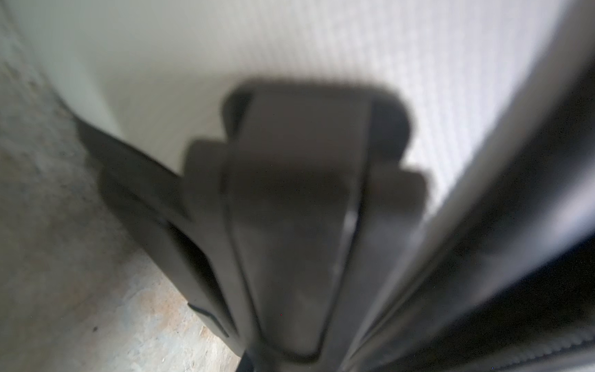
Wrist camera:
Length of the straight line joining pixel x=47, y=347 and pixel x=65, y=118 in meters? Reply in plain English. The direct distance between pixel x=47, y=347 and pixel x=65, y=118 works out to 0.060 m.
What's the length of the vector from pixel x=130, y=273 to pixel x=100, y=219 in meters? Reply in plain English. From pixel x=130, y=273 to pixel x=100, y=219 it is 0.025 m.
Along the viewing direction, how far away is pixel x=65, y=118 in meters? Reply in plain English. In camera coordinates, pixel x=65, y=118 has a depth of 0.058 m.
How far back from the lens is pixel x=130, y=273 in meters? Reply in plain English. The estimated depth of pixel x=130, y=273 from the camera is 0.083 m.
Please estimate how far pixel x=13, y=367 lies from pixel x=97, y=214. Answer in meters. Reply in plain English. The actual distance between pixel x=13, y=367 and pixel x=97, y=214 is close to 0.040 m.
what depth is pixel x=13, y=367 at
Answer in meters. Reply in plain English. The camera depth at pixel x=13, y=367 is 0.050 m.
